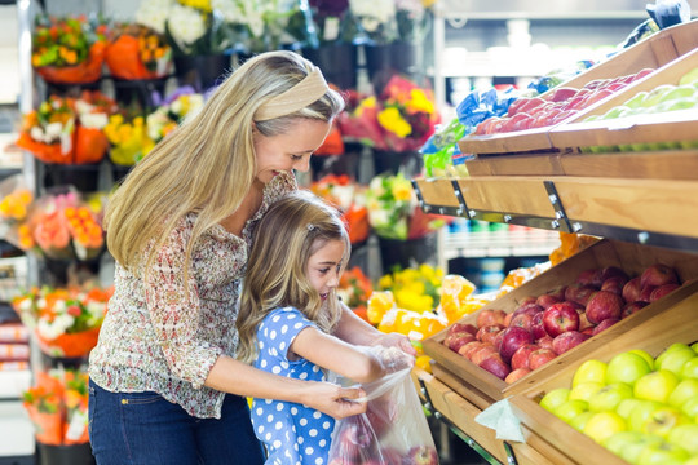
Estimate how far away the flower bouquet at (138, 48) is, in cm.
437.5
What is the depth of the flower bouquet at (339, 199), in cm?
413.7
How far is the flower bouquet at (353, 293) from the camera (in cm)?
400.0
